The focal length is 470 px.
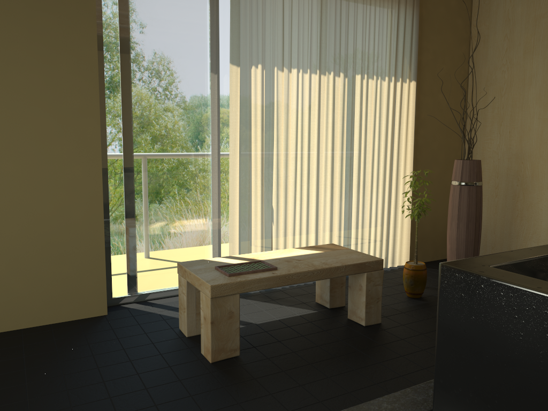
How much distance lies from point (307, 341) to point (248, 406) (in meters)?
0.72

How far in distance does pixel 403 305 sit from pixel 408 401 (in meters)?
1.39

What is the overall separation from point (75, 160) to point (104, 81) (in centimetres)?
56

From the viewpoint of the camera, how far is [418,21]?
400 centimetres

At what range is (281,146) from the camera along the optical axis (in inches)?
136

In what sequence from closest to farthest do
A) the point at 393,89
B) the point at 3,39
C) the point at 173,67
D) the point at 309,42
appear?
the point at 3,39 → the point at 173,67 → the point at 309,42 → the point at 393,89

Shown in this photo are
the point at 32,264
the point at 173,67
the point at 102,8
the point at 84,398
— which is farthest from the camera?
the point at 173,67

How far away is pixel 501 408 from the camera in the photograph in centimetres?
122

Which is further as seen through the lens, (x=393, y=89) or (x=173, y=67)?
(x=393, y=89)

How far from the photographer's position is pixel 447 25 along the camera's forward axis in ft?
13.9

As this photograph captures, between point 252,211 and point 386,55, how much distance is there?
1.71 meters

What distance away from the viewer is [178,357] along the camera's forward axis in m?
2.43

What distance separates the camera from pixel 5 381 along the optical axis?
2.18 meters

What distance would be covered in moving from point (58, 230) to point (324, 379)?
5.79ft

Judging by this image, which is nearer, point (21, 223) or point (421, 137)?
point (21, 223)

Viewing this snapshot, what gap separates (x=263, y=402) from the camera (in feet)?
6.60

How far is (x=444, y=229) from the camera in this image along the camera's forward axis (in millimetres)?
4481

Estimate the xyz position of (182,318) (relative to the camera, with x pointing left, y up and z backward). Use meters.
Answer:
(0.52, -0.69, -2.72)

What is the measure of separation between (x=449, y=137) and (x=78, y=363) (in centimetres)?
357

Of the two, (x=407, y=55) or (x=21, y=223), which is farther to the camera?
(x=407, y=55)

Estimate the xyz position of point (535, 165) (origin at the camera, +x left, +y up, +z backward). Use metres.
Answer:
(-2.15, 0.27, -3.90)

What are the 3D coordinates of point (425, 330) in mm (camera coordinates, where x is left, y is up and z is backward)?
(-890, -778, -2793)

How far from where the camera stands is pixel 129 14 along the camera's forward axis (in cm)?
306
